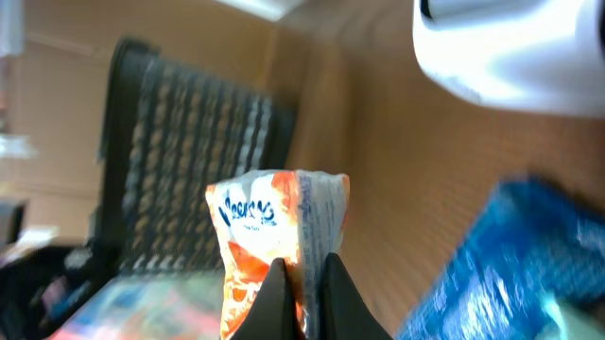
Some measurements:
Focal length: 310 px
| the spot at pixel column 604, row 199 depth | 13.0cm |
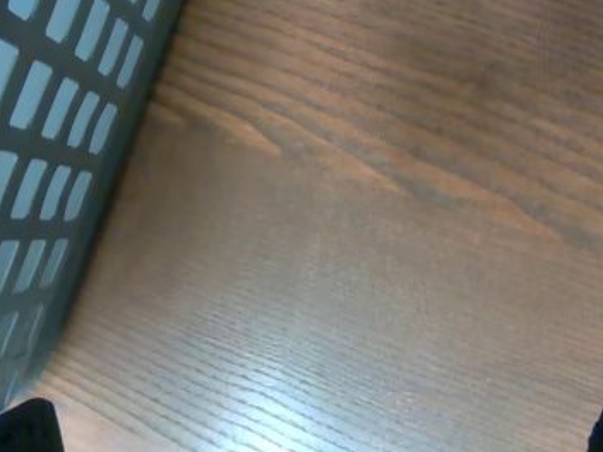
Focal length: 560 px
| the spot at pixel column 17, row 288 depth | 26.3cm |
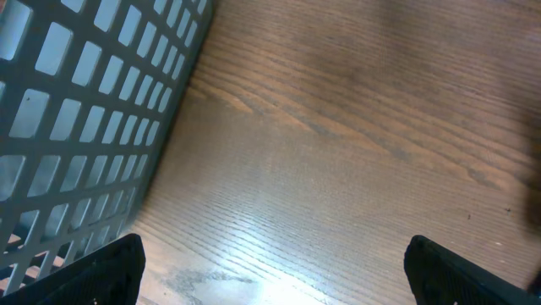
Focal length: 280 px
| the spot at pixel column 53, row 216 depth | 18.8cm |
